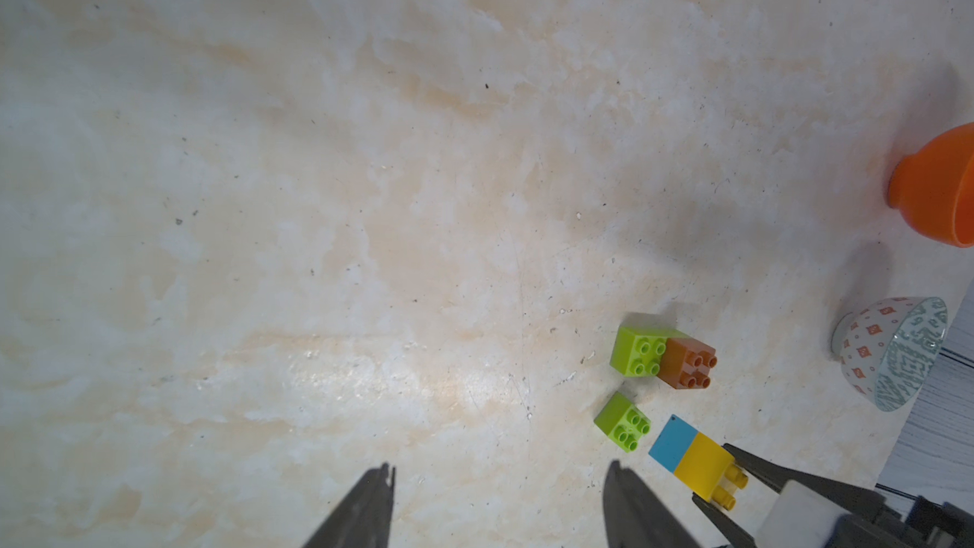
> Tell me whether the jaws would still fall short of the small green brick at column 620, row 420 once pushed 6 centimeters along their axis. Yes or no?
yes
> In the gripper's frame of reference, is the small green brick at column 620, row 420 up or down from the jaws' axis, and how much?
14.2 centimeters down
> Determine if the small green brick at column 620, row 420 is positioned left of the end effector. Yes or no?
no
